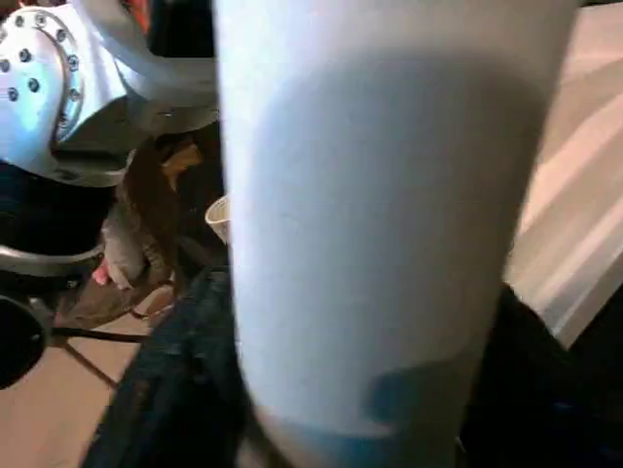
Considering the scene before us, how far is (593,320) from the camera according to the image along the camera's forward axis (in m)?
0.26

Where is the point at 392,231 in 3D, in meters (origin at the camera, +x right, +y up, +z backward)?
(0.010, 0.001, -0.049)

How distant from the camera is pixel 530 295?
0.28m

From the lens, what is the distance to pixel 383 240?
1.94 inches

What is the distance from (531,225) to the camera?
0.34 metres

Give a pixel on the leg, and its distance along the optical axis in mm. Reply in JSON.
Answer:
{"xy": [379, 223], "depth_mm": 48}

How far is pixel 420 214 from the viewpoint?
0.05 metres

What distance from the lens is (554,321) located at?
256mm

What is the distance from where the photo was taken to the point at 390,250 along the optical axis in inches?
1.96

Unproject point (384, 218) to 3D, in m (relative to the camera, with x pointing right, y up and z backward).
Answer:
(0.009, 0.002, -0.048)

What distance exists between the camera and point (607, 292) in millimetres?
269
